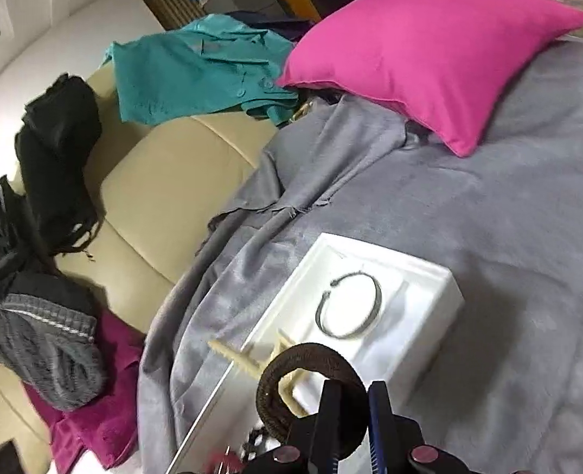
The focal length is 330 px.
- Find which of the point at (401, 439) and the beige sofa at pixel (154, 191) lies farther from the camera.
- The beige sofa at pixel (154, 191) sits farther back.
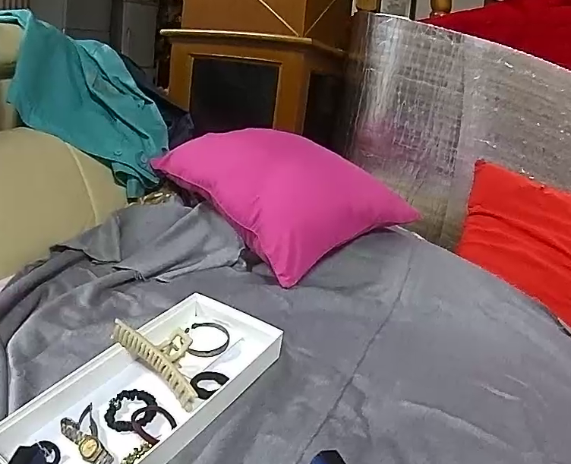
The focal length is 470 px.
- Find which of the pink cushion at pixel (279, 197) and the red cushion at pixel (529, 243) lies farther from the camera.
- The red cushion sits farther back.
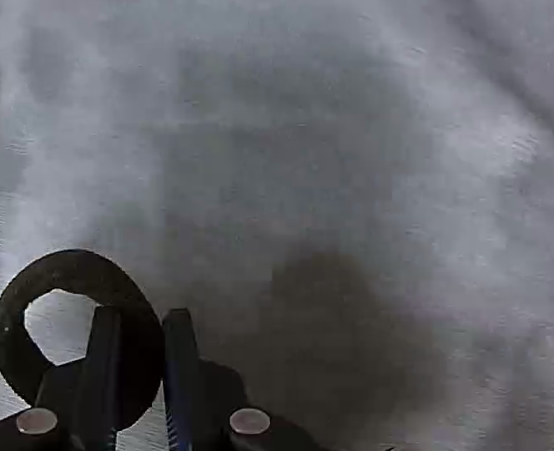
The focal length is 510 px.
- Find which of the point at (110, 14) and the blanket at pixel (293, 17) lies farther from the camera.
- The point at (110, 14) sits farther back.
